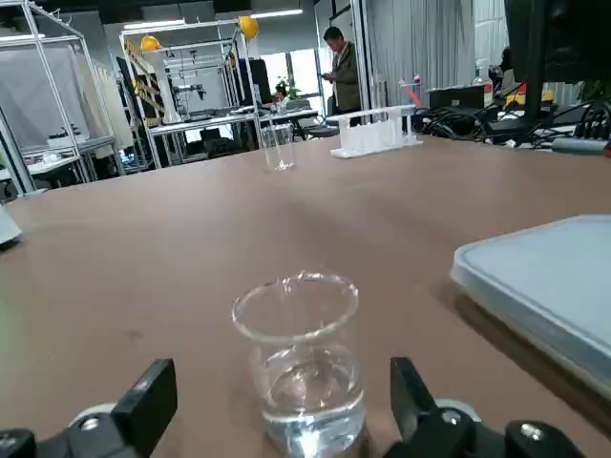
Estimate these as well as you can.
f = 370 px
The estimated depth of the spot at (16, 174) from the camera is 1103 millimetres.
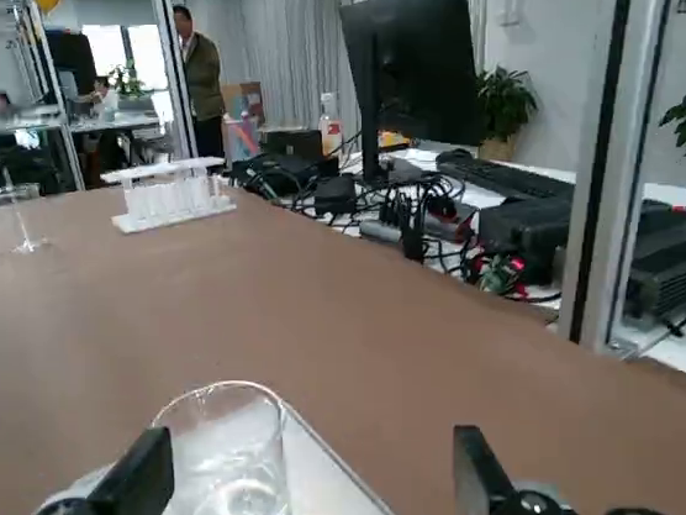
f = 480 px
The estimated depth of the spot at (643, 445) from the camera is 318 millimetres.
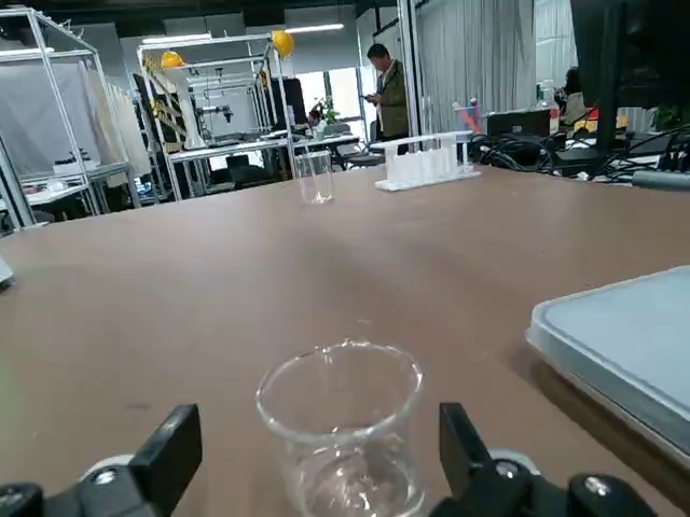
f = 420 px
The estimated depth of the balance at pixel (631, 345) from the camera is 200 millimetres.
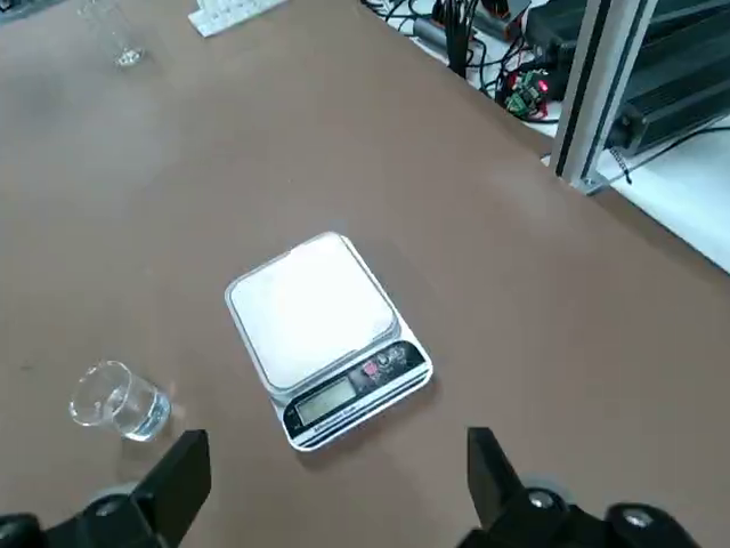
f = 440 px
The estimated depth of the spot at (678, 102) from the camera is 510 millimetres.
